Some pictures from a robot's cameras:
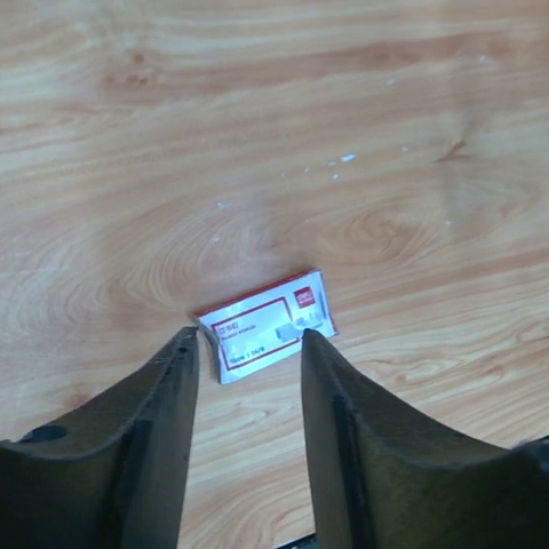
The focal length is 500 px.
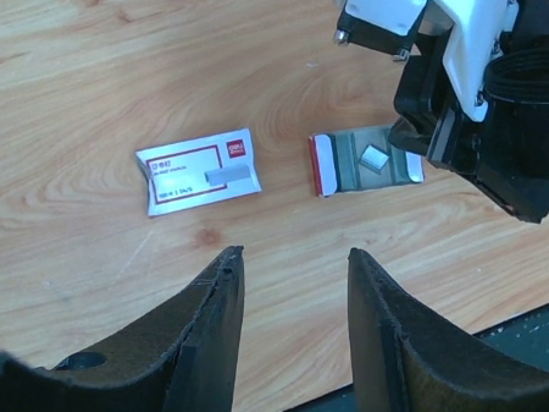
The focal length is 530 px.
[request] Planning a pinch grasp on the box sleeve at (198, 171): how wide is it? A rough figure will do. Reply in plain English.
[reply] Approximately 4 cm.
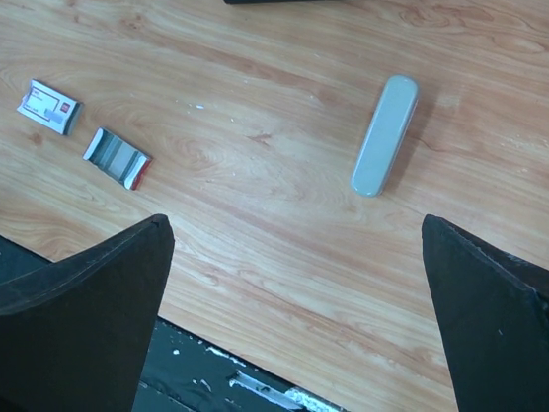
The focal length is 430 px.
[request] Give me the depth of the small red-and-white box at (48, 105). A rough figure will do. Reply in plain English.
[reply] Maybe 46 cm.
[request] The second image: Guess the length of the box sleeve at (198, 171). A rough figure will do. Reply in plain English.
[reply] Around 6 cm, longest side.
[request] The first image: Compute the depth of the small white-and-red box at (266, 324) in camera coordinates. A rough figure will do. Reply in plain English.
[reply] It's about 26 cm away.
